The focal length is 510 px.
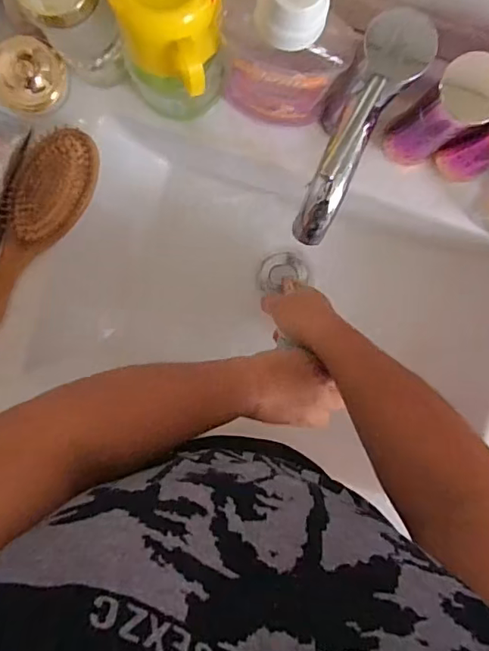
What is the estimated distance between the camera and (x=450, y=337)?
0.568 m

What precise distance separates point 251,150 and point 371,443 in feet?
0.973

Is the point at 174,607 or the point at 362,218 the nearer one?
the point at 174,607

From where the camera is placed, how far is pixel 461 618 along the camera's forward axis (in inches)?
8.49

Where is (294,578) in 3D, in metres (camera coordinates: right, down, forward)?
(0.021, 0.109, 0.230)

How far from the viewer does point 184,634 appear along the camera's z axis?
0.196 meters

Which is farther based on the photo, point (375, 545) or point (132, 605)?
point (375, 545)

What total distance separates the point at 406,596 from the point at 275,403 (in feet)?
0.925

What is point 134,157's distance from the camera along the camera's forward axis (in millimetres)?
550

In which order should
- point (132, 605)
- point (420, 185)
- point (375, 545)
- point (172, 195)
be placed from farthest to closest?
point (172, 195) > point (420, 185) > point (375, 545) > point (132, 605)

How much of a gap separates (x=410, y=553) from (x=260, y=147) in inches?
15.17

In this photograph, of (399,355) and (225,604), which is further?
(399,355)

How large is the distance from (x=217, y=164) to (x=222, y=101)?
0.116 meters

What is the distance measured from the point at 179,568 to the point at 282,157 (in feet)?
1.323

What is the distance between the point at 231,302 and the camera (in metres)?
0.672

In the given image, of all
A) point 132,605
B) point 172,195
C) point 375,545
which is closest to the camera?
point 132,605

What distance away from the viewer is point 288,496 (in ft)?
0.869

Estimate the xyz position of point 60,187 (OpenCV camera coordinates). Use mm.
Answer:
(-176, -133, 482)

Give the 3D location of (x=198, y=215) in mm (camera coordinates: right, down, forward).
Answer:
(-56, -135, 619)

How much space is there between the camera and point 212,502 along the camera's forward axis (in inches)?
9.90

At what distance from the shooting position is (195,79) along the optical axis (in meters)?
0.354

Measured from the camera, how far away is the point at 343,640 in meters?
0.206

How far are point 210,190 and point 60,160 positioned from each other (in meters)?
0.188
